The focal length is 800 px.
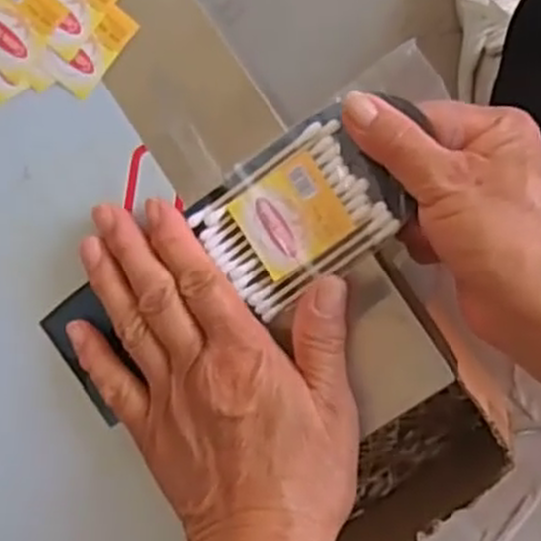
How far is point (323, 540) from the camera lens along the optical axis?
1.013ft

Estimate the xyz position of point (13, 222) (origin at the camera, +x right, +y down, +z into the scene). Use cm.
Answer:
(-12.0, -2.3, 37.6)

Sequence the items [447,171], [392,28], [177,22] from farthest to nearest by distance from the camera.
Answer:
[392,28] → [177,22] → [447,171]

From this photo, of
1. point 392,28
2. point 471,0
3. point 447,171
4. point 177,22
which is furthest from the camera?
point 392,28

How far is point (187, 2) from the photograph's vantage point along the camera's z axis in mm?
344

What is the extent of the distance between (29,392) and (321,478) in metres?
0.152

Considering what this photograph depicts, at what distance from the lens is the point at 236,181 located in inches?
13.56

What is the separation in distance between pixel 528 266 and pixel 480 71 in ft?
1.395

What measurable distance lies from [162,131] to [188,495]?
0.509 feet

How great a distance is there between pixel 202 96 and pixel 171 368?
4.63 inches

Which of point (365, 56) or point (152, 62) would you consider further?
point (365, 56)

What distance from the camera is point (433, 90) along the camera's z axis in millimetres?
320

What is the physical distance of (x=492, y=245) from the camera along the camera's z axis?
28.7 cm

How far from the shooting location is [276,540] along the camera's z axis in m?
0.303

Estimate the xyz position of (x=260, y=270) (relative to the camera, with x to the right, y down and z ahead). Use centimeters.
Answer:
(-0.4, 0.0, 34.7)

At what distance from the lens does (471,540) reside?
0.795 meters

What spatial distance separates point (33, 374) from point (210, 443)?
10.7 centimetres

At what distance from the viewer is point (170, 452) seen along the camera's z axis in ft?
1.104

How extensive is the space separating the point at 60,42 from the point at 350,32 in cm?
47.3

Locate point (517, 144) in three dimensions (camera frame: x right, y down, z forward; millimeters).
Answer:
(97, -49, 306)

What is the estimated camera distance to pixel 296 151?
33.5 cm

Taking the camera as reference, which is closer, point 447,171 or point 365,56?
point 447,171

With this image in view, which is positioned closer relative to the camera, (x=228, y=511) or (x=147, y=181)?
(x=228, y=511)
